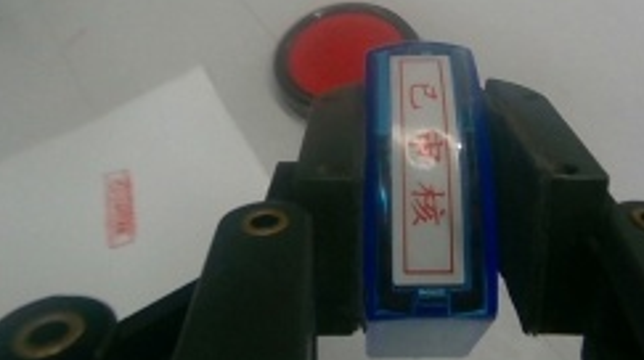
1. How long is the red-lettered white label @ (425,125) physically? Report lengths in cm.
3.7
